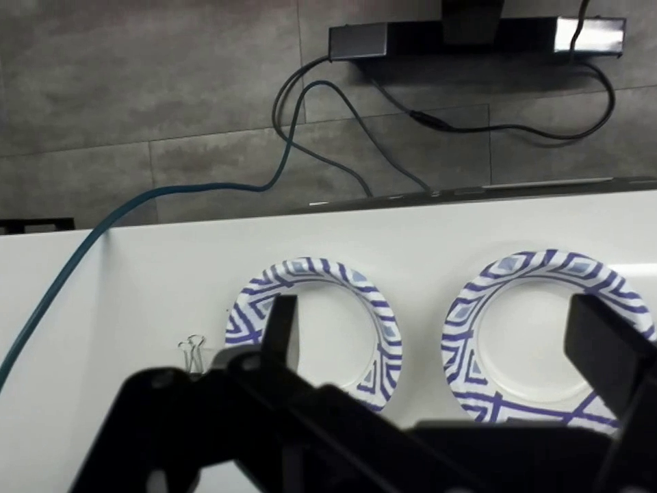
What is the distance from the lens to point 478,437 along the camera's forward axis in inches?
3.68

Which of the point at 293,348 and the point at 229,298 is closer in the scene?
the point at 293,348

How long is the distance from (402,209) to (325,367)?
154 millimetres

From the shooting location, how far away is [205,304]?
1.565 feet

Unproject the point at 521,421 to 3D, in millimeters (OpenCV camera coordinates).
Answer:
(149, 135, 383)

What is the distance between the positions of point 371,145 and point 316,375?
893mm

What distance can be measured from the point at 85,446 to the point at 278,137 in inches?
36.62

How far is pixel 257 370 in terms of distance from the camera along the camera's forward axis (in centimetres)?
11.3

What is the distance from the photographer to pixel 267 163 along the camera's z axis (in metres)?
1.321

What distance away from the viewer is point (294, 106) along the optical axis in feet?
4.197

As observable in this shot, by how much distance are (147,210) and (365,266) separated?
3.697ft

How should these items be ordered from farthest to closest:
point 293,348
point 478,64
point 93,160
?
point 93,160, point 478,64, point 293,348

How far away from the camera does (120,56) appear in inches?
53.80

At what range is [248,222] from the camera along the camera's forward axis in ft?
1.514

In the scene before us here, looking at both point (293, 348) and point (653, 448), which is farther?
point (293, 348)

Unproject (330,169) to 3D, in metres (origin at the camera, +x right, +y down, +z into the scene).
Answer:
(0.005, -0.196, 1.283)

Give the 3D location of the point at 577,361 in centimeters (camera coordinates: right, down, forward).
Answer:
(7.6, 3.5, 15.1)

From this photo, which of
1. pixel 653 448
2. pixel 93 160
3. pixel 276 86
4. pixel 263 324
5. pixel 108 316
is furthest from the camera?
pixel 93 160

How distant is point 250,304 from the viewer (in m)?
0.427

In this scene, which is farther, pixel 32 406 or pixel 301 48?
pixel 301 48

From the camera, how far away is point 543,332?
40.0 centimetres

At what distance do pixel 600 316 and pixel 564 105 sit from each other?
1158 millimetres

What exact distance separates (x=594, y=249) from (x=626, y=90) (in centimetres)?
91.8
